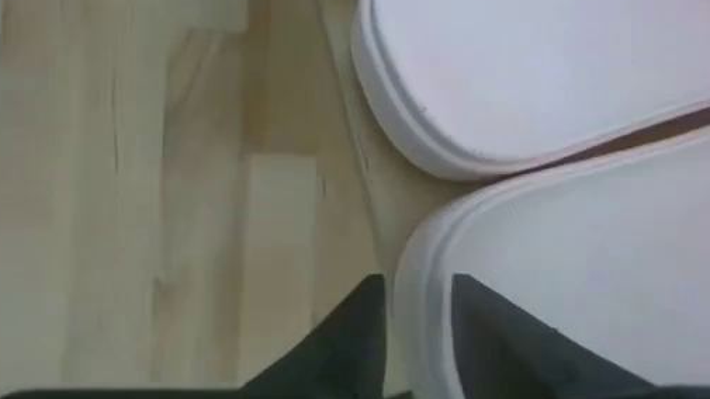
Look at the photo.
Does the point at <567, 344> appear deeper in the image than the point at <536, 311>? (yes/no)
=> No
The point at <567, 146> and the point at <224, 21>: distance (mm)? Reply in plain English.
=> distance from the point at <567, 146> to the point at <224, 21> is roughly 247 mm
What is the true 3D distance from the point at <567, 344> to the point at <591, 151> (mm)? Reply in plain English.
=> The point at <567, 344> and the point at <591, 151> are 80 mm apart.
closer to camera: the point at <591, 151> or the point at <224, 21>? Reply in plain English.
=> Out of the point at <591, 151> and the point at <224, 21>, closest to the camera is the point at <591, 151>.
